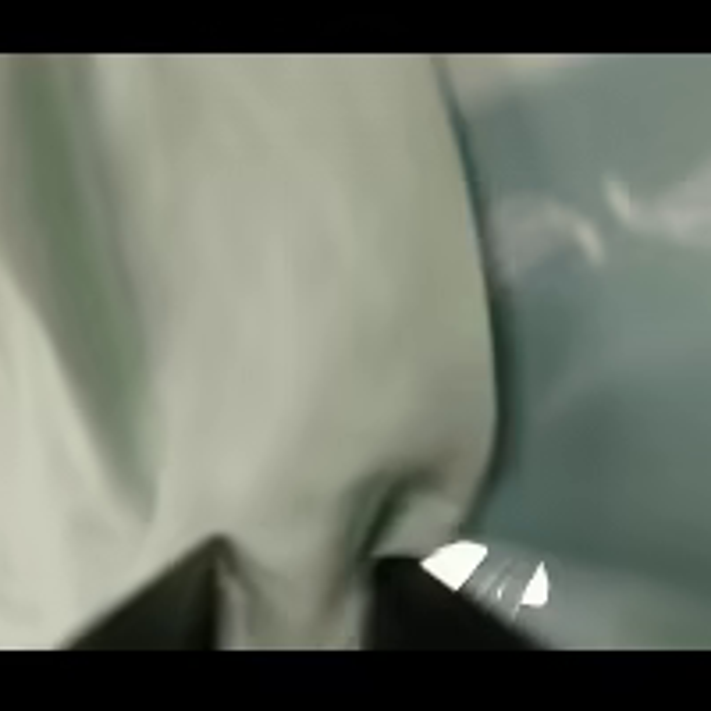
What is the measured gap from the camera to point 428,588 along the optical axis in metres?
0.155

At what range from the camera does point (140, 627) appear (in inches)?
5.25

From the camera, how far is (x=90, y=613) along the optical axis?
22.9 centimetres

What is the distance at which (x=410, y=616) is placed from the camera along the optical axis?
149mm

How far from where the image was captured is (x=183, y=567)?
0.539 feet
